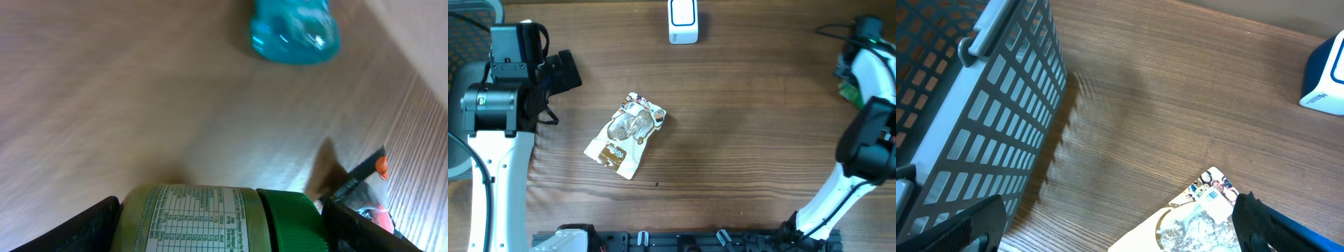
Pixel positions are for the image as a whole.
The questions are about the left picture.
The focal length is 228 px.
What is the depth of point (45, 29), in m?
0.150
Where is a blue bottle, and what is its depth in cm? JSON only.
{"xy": [294, 31], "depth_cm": 18.9}
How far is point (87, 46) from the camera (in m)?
0.158
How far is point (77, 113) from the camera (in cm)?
15.2
